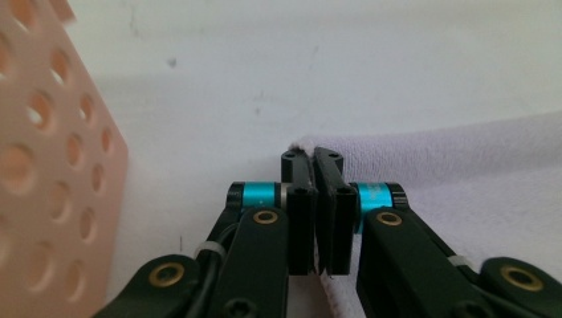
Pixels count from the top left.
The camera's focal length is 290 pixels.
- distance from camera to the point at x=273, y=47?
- around 17.4 centimetres
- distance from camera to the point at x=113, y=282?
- around 9.7 centimetres
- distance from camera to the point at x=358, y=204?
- around 8.0 centimetres
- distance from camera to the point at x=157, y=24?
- around 17.8 centimetres
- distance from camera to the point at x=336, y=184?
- around 7.9 centimetres
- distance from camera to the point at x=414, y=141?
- around 11.1 centimetres
